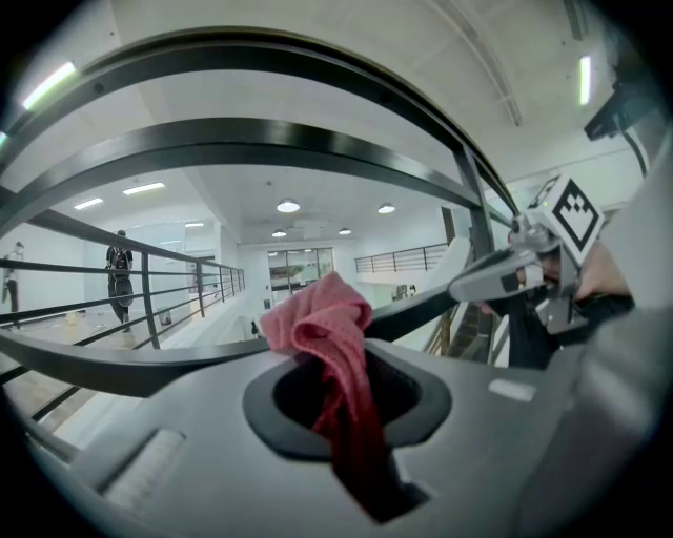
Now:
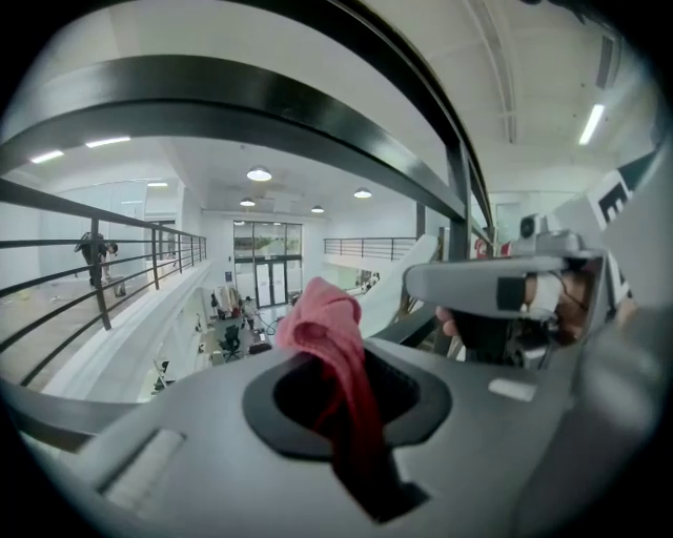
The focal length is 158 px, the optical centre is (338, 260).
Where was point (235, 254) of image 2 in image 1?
[271, 283]
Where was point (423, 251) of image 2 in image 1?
[457, 255]
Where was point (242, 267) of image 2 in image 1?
[279, 294]
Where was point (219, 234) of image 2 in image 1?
[255, 266]
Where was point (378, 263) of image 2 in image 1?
[412, 275]
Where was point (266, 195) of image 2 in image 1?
[295, 225]
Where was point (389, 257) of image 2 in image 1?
[423, 268]
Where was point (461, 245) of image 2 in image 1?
[482, 227]
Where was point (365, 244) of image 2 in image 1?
[396, 258]
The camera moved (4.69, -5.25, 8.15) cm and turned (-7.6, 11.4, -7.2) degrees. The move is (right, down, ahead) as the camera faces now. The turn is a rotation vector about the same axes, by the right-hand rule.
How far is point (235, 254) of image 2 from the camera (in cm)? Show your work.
In image 1: (271, 283)
Lens distortion: too large to triangulate
Depth ≈ 614.0 cm
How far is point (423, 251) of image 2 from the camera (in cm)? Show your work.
In image 1: (457, 255)
Lens distortion: too large to triangulate
Depth ≈ 342.6 cm
